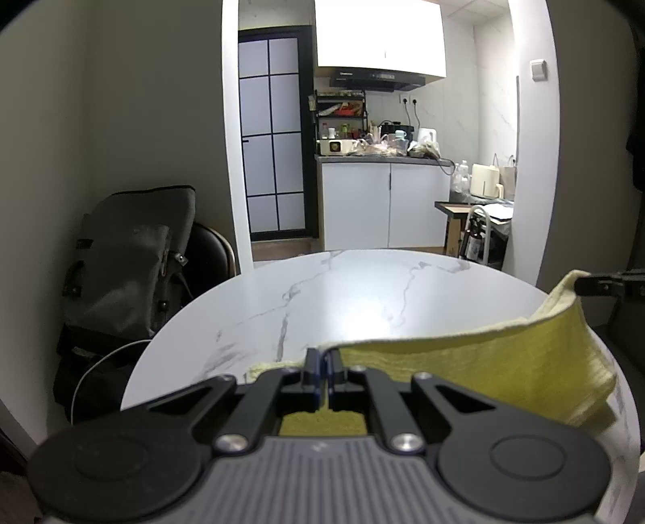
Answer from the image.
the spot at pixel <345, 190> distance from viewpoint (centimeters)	198.0
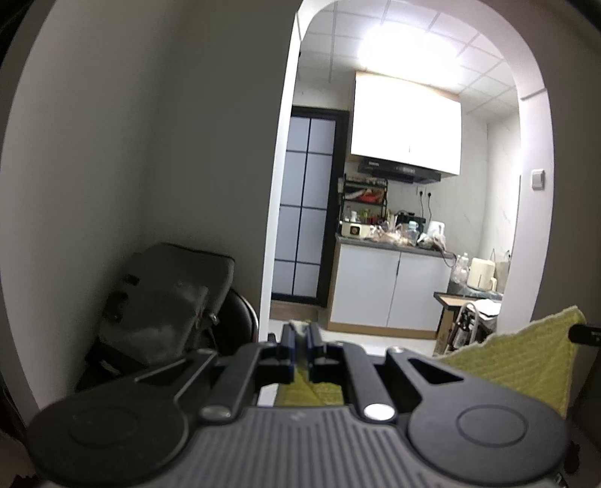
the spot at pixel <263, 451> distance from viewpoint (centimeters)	4.7
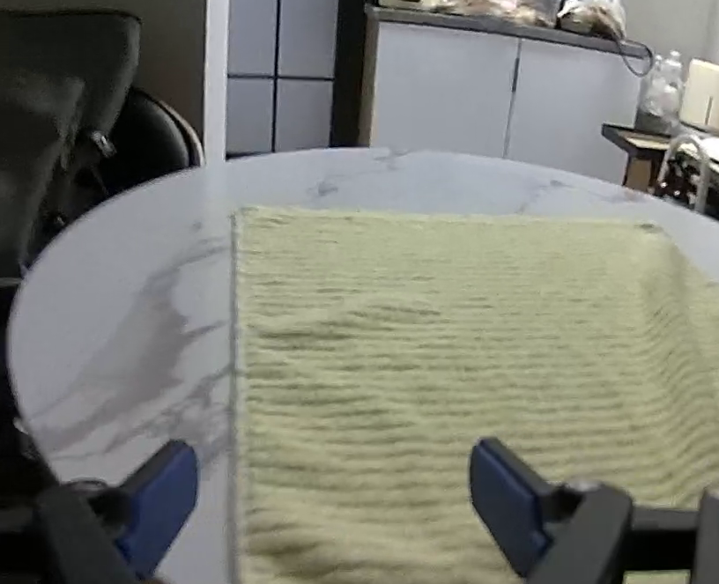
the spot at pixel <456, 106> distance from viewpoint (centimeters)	213.8
